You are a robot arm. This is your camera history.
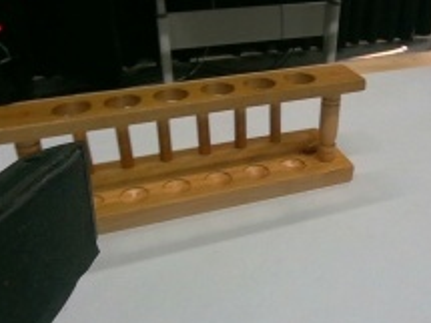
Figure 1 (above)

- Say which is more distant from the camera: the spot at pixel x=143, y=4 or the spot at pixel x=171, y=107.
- the spot at pixel x=143, y=4
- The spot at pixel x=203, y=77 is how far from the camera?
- 2127 millimeters
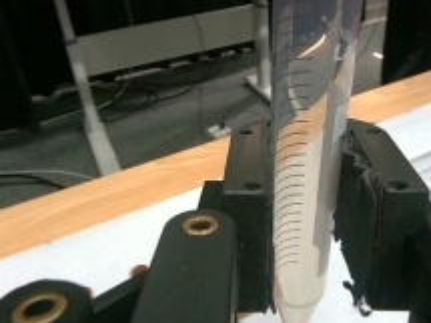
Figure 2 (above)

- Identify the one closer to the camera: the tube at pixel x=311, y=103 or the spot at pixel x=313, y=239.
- the tube at pixel x=311, y=103
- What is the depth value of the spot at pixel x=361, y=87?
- 1901 millimeters
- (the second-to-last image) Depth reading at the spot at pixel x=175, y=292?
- 255 millimeters
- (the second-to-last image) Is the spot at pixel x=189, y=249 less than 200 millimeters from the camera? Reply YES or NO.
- NO
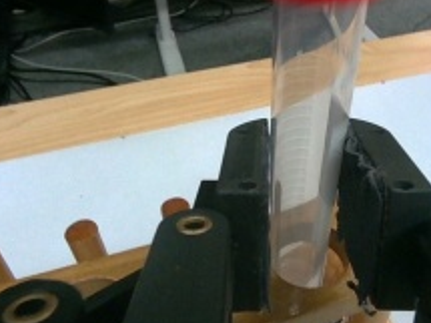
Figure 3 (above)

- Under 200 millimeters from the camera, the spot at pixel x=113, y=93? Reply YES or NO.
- NO
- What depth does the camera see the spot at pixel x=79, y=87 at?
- 1503 millimeters
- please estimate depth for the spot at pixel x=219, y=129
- 299 millimeters
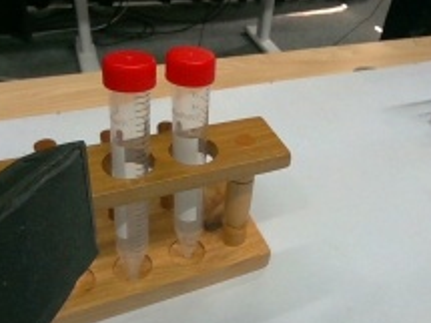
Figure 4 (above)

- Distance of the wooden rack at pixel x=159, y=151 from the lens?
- 205 millimeters
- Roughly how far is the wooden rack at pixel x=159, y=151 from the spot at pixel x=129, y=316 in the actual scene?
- 92 millimeters
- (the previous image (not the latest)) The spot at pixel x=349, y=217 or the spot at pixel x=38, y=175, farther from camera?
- the spot at pixel x=38, y=175
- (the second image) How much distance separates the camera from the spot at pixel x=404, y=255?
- 74 millimeters
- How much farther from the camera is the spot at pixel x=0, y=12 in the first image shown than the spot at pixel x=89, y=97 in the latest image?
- 1443 millimeters
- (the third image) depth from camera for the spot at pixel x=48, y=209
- 256 millimeters
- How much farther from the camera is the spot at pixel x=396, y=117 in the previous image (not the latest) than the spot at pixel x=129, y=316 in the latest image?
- 60 millimeters
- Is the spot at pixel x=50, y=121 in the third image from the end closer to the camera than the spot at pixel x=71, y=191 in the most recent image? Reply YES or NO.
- NO
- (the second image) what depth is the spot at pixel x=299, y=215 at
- 91 millimeters
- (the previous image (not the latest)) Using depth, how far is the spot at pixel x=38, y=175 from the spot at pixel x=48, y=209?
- 31 millimeters
